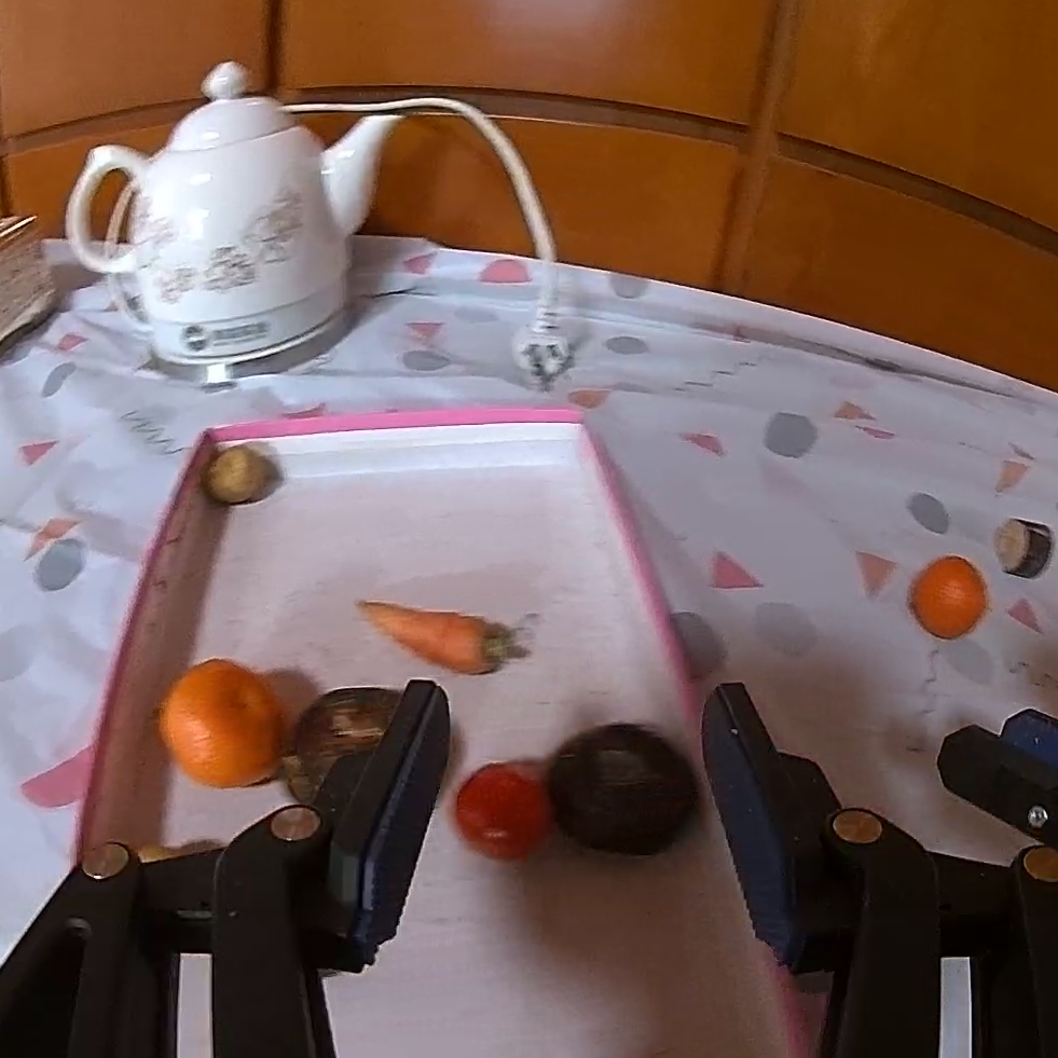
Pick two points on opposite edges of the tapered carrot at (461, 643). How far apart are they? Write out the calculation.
Physical size ≈ 5.7 cm
Opposite edges: (374, 628), (523, 654)
Size in the image = √((523 − 374)² + (654 − 628)²) = 151 px
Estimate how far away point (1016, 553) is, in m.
0.326
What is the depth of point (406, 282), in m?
0.469
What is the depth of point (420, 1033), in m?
0.137
